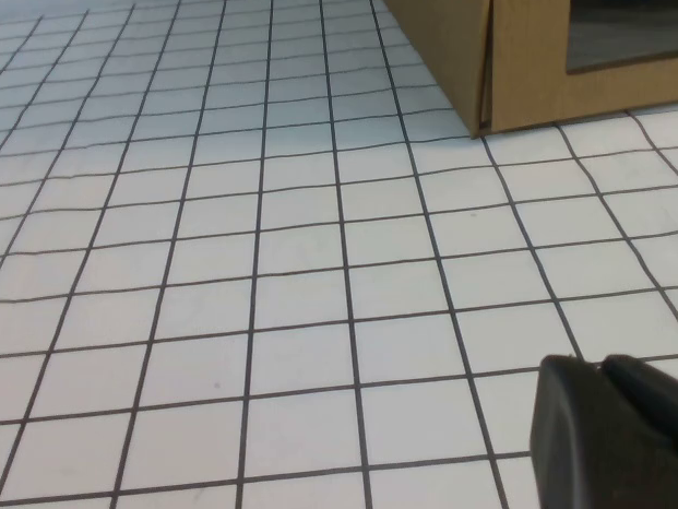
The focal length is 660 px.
<question>Under 20 cm from the camera, the surface at x=622, y=255?</question>
<answer>nope</answer>
<question>The surface at x=543, y=70 — depth (cm)?</question>
<answer>~39.5 cm</answer>
<question>Depth of the surface at x=201, y=300 from the viewer (cm)?</question>
<answer>~33.7 cm</answer>
<question>Which has the larger depth value, the surface at x=98, y=310 or the surface at x=276, y=392?</question>
<answer>the surface at x=98, y=310</answer>
<question>Compare the depth of the surface at x=1, y=454 and the surface at x=347, y=44; which is closer to the camera?</question>
<answer>the surface at x=1, y=454</answer>
<question>How far is the surface at x=622, y=255 from the surface at x=543, y=70 (cm)?</question>
<answer>~12.9 cm</answer>
